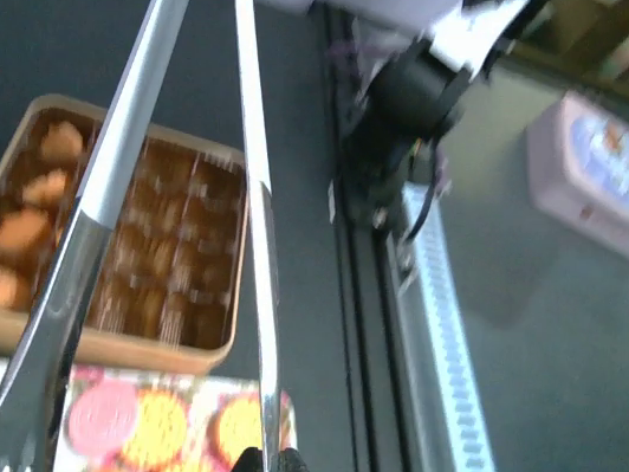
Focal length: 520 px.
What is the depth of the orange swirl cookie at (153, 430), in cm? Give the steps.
Actual span ≈ 3.3 cm
Endpoints: (136, 425), (184, 440)
Apparent span = √((184 - 136)² + (440 - 425)²) = 50 px
Distance = focal length · actual span / apparent span = 520 · 3.3 / 50 = 34.3 cm
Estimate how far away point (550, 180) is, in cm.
64.5
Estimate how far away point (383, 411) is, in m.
0.41
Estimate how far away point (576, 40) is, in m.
2.89
